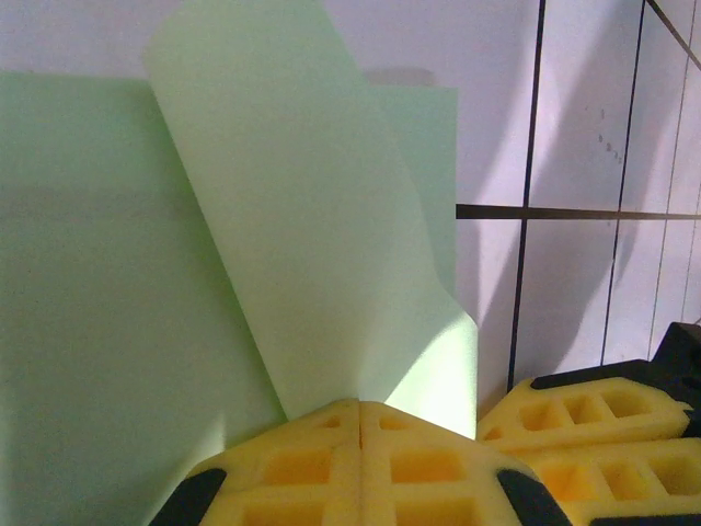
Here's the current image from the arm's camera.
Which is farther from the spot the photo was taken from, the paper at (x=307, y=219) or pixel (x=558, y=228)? pixel (x=558, y=228)
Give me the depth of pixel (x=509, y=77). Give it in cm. approx. 12.4 cm
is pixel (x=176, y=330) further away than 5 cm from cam yes
